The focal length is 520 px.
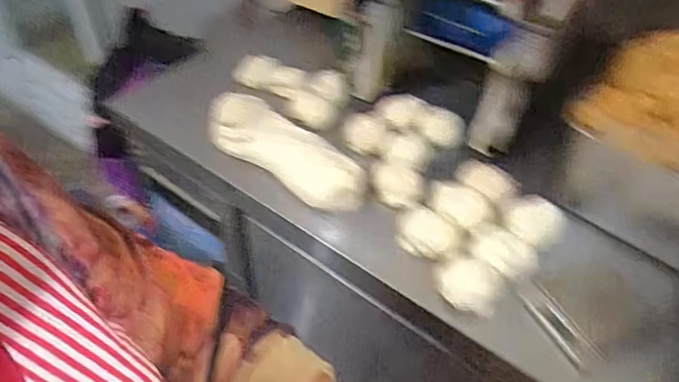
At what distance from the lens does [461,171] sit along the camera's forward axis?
0.772 metres

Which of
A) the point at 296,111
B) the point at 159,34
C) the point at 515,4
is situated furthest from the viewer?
the point at 159,34

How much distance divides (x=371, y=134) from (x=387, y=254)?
0.698 ft

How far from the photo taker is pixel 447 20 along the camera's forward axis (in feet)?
2.618

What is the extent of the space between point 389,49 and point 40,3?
1093 millimetres

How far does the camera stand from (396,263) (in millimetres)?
680

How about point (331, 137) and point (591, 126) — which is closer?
point (591, 126)

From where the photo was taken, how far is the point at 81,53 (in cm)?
146.7

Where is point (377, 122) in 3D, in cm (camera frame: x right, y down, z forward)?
(6.1, -10.9, 82.9)

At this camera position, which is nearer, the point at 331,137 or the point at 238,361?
the point at 238,361

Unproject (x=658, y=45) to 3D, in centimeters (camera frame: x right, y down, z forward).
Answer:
(41.6, -18.9, 68.6)

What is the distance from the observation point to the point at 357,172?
73.8cm

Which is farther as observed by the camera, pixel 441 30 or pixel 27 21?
pixel 27 21

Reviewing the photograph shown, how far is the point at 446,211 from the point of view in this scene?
730mm

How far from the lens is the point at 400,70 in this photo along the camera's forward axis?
3.155ft

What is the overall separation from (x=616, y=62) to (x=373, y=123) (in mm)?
349

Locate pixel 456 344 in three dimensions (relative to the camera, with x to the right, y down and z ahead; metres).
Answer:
(0.141, 0.185, 0.640)

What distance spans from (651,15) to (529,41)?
233 mm

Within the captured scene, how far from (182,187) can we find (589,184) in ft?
2.125

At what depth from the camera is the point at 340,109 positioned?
898 millimetres

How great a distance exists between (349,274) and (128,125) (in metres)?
0.474

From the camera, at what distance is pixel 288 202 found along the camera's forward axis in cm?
74.9

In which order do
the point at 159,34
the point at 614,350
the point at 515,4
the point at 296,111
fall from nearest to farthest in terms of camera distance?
the point at 614,350 → the point at 515,4 → the point at 296,111 → the point at 159,34
